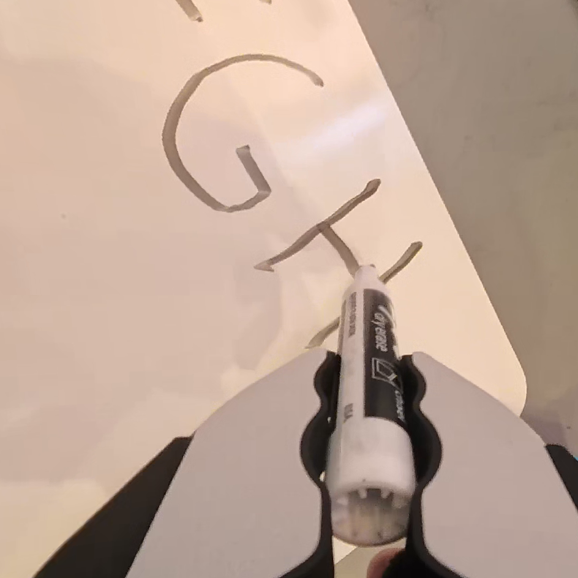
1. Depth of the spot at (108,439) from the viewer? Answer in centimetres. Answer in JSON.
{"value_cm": 17.4}
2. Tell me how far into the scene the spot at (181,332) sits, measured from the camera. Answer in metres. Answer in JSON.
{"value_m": 0.183}
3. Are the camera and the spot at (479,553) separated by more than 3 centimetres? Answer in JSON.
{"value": true}
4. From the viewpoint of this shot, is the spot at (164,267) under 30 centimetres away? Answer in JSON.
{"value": true}
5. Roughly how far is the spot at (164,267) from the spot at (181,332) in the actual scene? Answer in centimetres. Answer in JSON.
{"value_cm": 2.2}
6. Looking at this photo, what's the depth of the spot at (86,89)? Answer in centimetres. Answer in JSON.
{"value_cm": 18.5}
